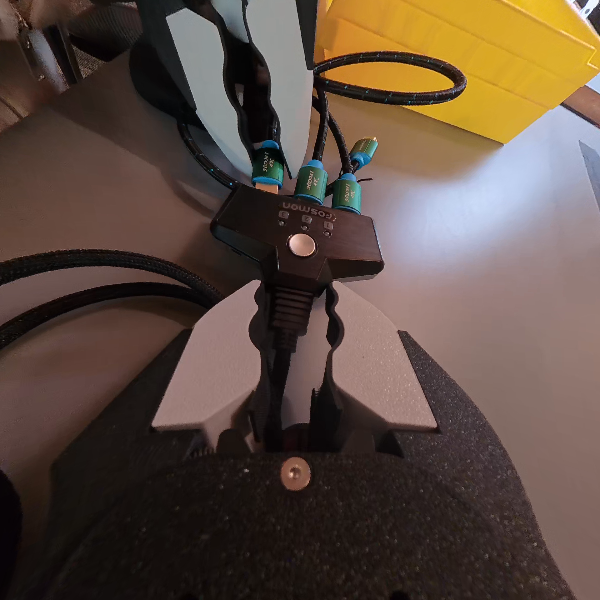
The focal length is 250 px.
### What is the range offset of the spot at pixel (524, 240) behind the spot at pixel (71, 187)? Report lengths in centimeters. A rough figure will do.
by 12 centimetres

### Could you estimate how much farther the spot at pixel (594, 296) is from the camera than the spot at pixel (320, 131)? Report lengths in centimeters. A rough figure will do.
Just about 9 centimetres.

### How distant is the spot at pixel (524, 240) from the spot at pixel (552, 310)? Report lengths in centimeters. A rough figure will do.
Straight line: 8 centimetres.

